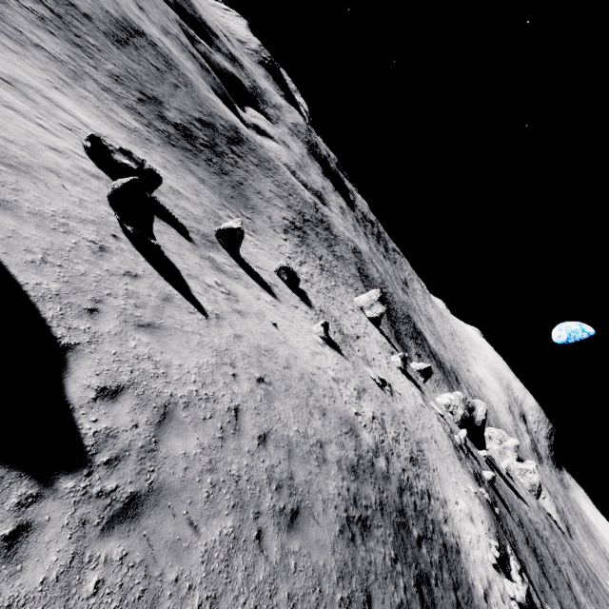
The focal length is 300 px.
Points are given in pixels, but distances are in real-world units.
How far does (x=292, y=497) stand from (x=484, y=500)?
86.9 ft

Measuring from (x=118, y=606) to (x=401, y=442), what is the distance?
62.7 ft

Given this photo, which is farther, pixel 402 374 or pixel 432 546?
pixel 402 374

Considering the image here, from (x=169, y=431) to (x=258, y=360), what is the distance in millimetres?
5434

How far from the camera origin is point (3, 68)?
45.5ft

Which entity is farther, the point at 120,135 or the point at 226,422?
the point at 120,135

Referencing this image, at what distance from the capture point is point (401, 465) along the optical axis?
16812 mm

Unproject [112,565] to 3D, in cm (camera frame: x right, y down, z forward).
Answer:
(-251, 342, 399)

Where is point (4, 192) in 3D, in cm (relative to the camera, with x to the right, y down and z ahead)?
(-692, -258, 702)

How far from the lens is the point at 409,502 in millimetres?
14445

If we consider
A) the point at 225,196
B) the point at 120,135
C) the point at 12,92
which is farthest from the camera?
the point at 225,196

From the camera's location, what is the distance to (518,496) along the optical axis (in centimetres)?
6047

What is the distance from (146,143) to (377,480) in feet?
97.6

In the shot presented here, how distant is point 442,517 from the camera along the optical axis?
17.5m

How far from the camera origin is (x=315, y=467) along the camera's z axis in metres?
9.46

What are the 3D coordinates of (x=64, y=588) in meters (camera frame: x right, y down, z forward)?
(-2.77, 3.28, 3.52)

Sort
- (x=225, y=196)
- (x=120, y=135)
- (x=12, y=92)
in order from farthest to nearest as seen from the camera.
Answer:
1. (x=225, y=196)
2. (x=120, y=135)
3. (x=12, y=92)

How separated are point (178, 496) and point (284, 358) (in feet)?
28.1

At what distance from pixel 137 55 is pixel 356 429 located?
48.6 meters

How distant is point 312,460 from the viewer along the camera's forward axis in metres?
9.60

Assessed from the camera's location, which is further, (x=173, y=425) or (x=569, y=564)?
(x=569, y=564)

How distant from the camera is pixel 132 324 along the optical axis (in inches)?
285

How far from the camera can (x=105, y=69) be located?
28250mm
